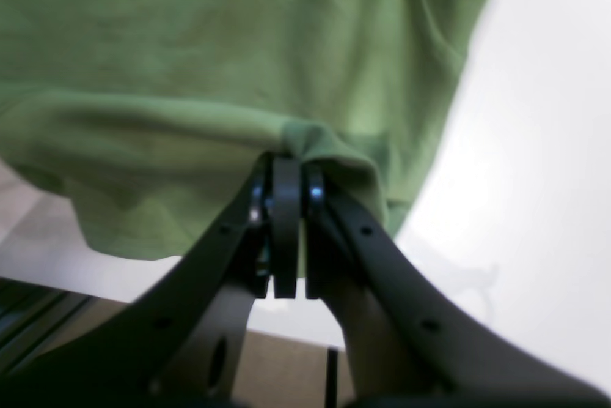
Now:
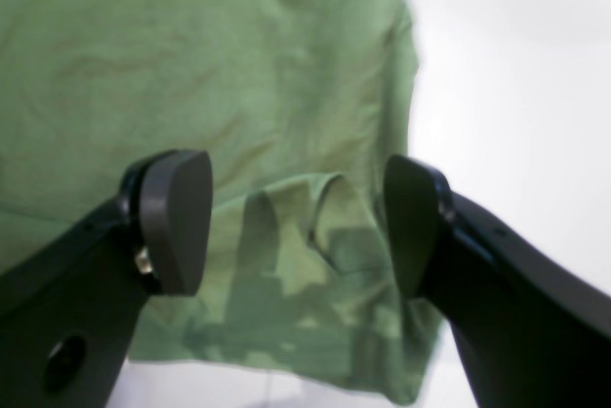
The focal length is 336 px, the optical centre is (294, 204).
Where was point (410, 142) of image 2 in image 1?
out of view
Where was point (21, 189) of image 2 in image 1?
out of view
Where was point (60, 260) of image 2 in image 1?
on the gripper
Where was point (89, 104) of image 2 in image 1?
out of view
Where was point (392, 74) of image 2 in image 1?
out of view
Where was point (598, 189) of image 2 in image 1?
out of view
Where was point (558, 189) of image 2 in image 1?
out of view
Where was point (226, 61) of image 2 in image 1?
out of view
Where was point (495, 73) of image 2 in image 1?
out of view
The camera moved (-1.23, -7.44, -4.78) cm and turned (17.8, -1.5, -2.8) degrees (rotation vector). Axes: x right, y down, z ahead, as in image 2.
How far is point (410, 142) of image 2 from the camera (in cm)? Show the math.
Same point in image 1: out of view, so can't triangulate
Depth: about 20.5 cm
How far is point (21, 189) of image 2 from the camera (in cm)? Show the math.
Same point in image 1: out of view, so can't triangulate
Depth: about 25.9 cm
